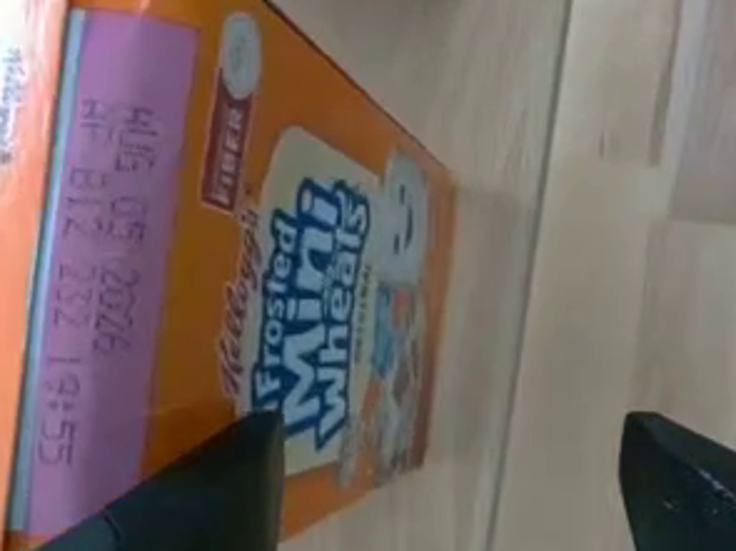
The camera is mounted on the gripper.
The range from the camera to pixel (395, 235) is 15.9 cm.
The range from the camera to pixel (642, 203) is 32.8 cm.
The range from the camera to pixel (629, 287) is 32.6 cm.
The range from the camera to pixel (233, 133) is 9.8 cm.
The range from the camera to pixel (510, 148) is 19.7 cm.
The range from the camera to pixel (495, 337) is 19.4 cm.
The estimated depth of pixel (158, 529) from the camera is 7.1 cm.
